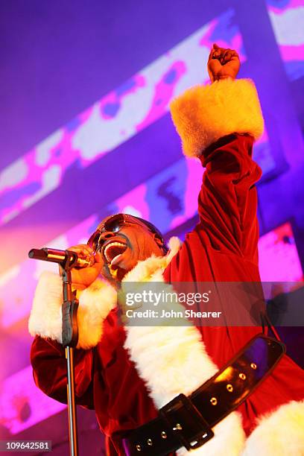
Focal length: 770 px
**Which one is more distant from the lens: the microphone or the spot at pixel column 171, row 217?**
The spot at pixel column 171, row 217

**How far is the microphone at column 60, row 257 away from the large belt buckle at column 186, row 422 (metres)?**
0.46 meters

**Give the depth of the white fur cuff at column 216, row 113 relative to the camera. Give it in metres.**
1.94 meters

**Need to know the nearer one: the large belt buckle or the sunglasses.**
The large belt buckle

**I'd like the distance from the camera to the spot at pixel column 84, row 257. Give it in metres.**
1.81 meters

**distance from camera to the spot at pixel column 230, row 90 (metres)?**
1.96 meters

